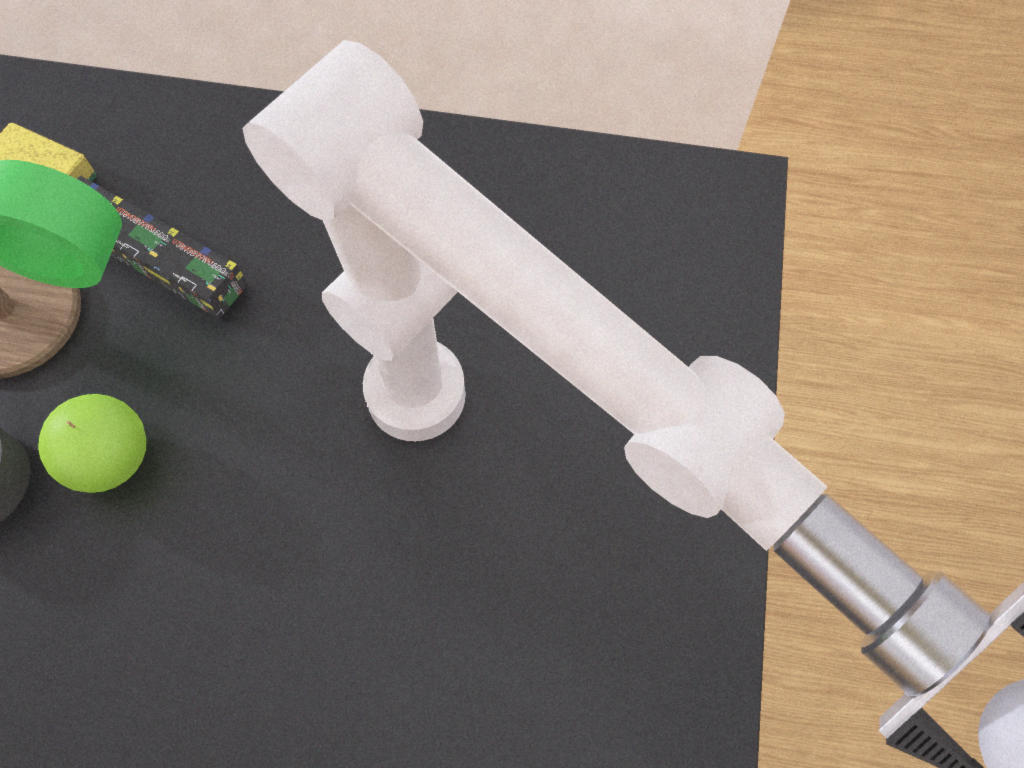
1. I'm checking: the box at (174, 258) further than 500 millimetres from the camera?
Yep.
2. What is the depth value of the point at (973, 647) (millimetres)?
Looking through the camera, the point at (973, 647) is about 468 millimetres away.
3. Give the 3D distance separating the box at (174, 258) and the point at (973, 647). (in millimetres)
The estimated distance from the point at (973, 647) to the box at (174, 258) is 684 millimetres.
4. camera to the point at (409, 694) longer than camera to the point at (842, 24)?
Nope.
5. Answer this for the image: the point at (619, 48) closer to the camera than the point at (289, 363)?
Nope.
6. Along the viewing direction, how far away is the point at (439, 279) (millimetres)?
The estimated depth of the point at (439, 279) from the camera is 620 millimetres.
7. What's the length of the vector from the point at (289, 363) to the point at (64, 289) (millimetres)?
From the point at (289, 363) to the point at (64, 289) it is 217 millimetres.
